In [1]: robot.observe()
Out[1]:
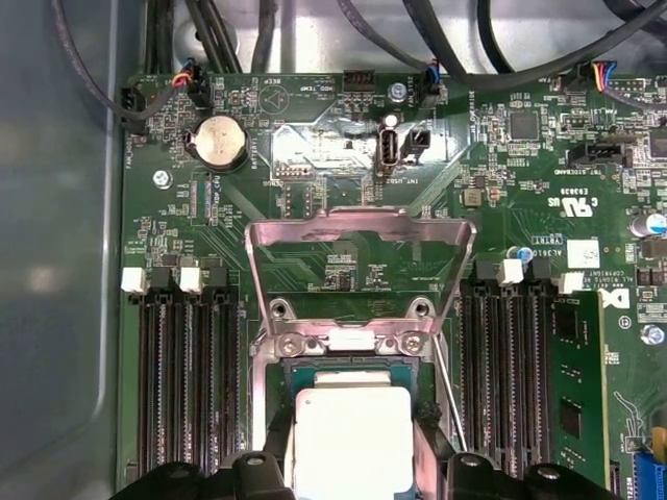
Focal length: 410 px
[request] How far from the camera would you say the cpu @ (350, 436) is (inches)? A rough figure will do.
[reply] 6 inches.
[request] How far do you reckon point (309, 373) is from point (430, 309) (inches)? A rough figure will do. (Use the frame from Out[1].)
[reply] 2 inches.
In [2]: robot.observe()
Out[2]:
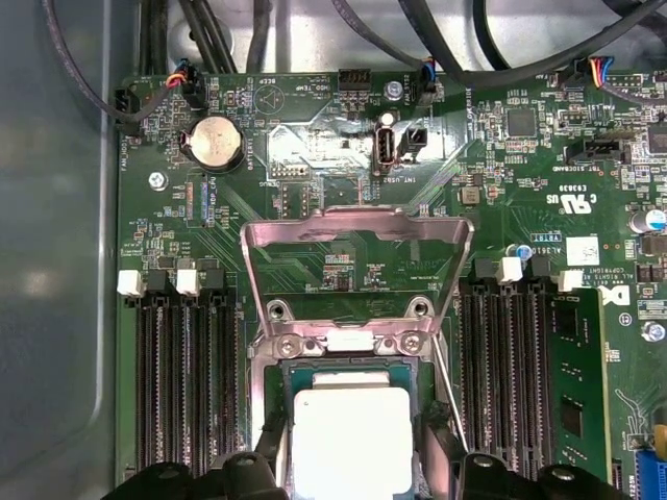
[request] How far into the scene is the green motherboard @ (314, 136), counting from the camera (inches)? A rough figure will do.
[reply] 7 inches.
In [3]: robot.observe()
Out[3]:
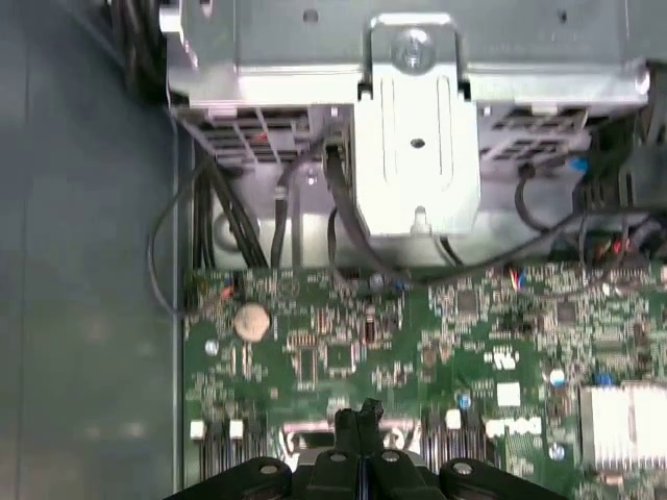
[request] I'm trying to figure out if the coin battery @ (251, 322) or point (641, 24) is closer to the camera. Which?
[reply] Point (641, 24).
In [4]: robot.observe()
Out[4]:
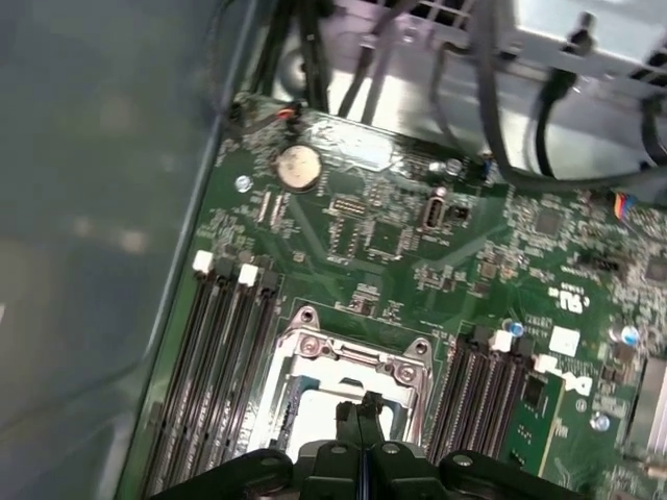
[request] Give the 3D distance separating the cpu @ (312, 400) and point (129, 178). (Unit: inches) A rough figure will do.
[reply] 5 inches.
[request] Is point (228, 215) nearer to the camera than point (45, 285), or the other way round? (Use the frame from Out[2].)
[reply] Point (45, 285).
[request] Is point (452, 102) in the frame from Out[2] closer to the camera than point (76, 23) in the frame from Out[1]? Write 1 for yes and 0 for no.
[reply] 0
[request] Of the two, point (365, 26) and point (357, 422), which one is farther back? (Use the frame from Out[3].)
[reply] Point (365, 26).
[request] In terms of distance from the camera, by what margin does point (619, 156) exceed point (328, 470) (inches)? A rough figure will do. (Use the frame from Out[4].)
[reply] 5 inches.
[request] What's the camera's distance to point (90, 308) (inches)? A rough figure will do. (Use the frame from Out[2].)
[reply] 6 inches.
